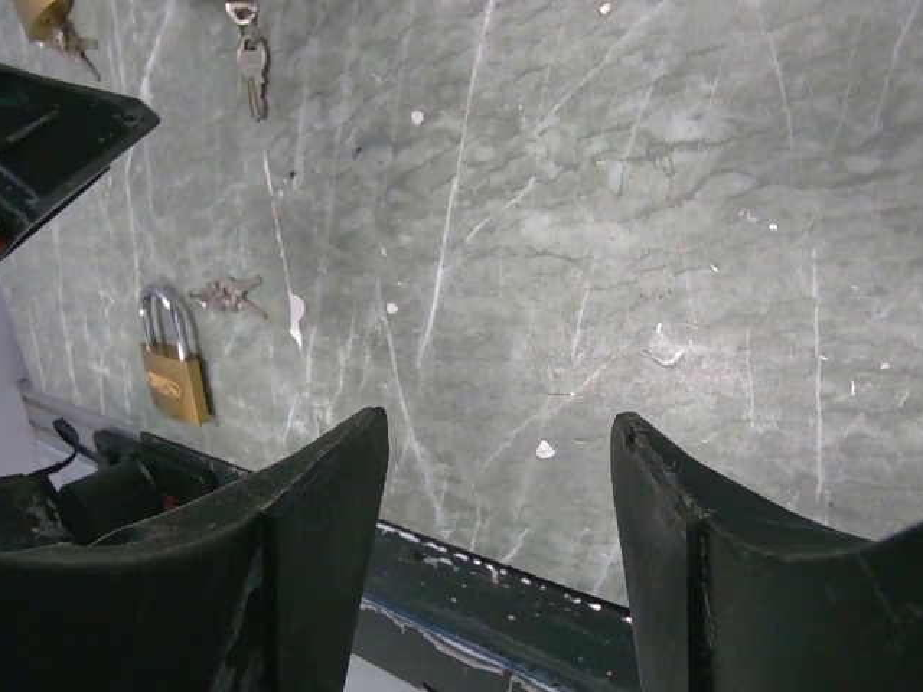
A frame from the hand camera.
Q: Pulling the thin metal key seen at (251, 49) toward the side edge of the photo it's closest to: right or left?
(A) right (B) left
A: (B)
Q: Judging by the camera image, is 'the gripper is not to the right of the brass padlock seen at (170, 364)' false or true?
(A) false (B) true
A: (A)
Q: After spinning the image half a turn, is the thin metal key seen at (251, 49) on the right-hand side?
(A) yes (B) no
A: (A)
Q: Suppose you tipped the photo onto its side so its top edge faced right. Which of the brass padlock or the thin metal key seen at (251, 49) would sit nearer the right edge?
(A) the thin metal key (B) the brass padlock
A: (A)
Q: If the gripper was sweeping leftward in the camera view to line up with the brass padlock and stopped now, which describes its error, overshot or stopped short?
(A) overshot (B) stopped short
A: (B)
